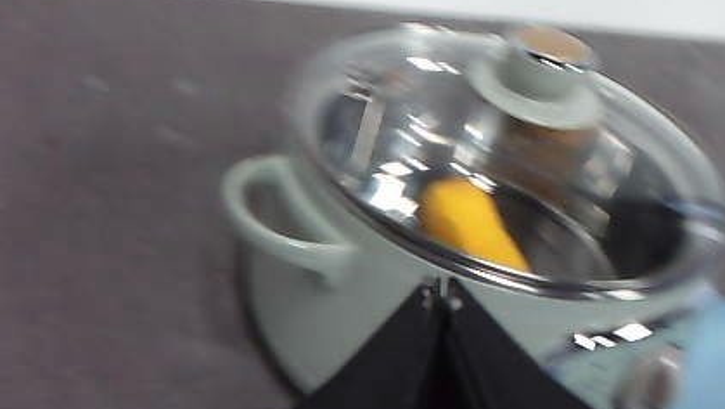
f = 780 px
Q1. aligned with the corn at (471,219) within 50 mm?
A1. no

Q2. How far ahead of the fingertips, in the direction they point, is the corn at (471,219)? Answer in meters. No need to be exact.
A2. approximately 0.27 m

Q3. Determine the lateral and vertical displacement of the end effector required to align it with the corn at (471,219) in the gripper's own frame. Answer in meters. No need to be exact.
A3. right 0.02 m, down 0.11 m

